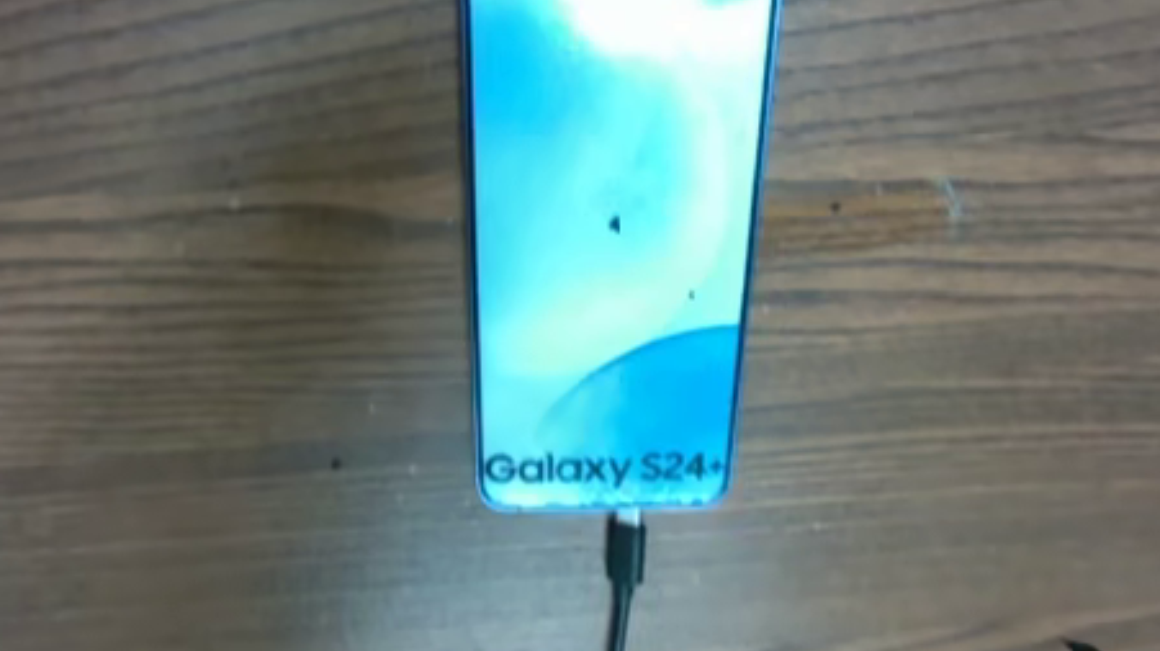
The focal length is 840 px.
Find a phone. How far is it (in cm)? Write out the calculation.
Position in the image: (616, 63)
Opposite edges: (469, 236), (754, 236)
Apparent size = 754 - 469 = 285 px
Real size: about 7.5 cm
Depth = focal length * real size / apparent size = 840 * 7.5 / 285 = 22.1 cm
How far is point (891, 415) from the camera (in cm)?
25.6
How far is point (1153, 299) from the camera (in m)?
0.25
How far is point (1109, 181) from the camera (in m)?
0.23
